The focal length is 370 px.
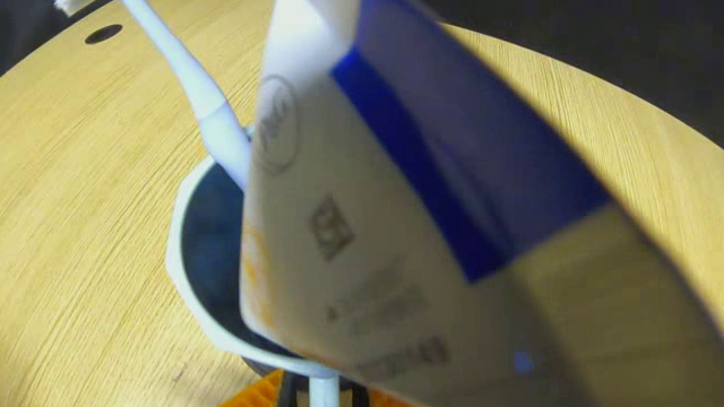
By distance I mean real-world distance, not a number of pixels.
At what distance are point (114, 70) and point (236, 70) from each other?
14.5cm

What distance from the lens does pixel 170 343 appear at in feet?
0.499

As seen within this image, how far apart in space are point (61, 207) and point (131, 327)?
0.121 m

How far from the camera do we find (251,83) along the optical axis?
0.900 feet

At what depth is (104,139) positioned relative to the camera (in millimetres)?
229

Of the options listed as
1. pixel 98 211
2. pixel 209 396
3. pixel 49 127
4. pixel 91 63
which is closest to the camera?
pixel 209 396

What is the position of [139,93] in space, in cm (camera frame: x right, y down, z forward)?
(-19.2, -11.4, 26.4)

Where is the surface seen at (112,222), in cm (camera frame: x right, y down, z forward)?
(-15.5, 1.2, 18.9)

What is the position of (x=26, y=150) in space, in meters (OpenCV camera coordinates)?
(-0.296, -0.059, 0.219)

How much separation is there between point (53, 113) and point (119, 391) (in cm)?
29.8

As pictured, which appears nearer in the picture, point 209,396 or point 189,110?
point 209,396

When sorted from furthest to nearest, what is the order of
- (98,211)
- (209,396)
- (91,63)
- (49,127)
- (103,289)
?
(91,63), (49,127), (98,211), (103,289), (209,396)

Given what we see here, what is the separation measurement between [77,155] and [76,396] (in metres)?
0.203

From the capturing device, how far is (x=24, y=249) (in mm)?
168

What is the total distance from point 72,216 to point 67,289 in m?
0.061

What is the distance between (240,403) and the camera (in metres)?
0.089

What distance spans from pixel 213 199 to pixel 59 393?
0.171 meters

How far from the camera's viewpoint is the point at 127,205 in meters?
0.198

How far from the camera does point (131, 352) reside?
14.5 centimetres

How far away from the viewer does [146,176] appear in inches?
8.34

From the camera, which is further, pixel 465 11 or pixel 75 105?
pixel 465 11

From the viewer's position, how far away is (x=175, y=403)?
134mm

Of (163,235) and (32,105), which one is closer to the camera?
(163,235)
